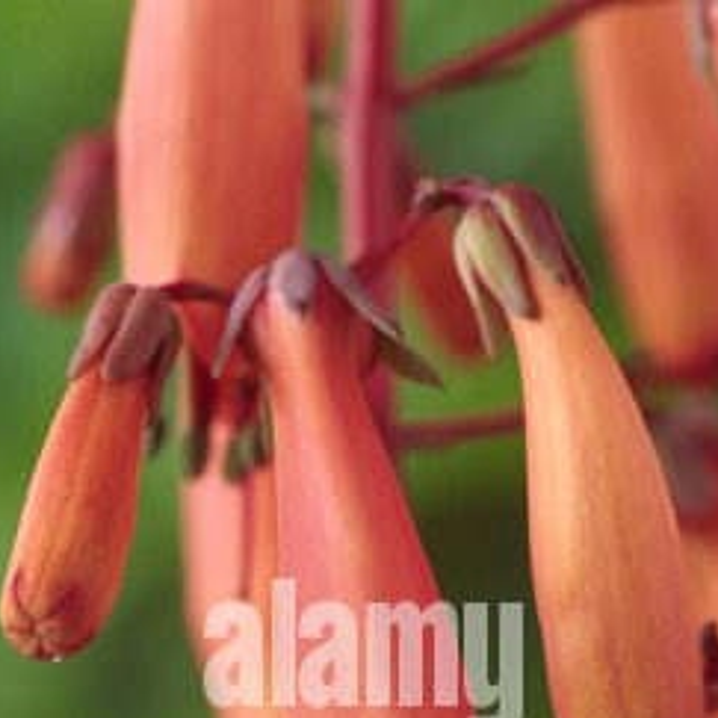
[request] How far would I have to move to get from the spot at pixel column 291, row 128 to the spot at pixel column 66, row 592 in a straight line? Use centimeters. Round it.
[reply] about 4 centimeters
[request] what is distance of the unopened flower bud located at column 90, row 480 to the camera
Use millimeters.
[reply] about 174 millimeters
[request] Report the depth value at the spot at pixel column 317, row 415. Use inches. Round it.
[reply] about 7 inches
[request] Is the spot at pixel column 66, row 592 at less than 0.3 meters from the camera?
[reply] yes
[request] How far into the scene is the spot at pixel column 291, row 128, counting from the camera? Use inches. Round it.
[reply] about 8 inches
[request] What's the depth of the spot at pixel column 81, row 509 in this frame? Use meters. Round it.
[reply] about 0.17 meters
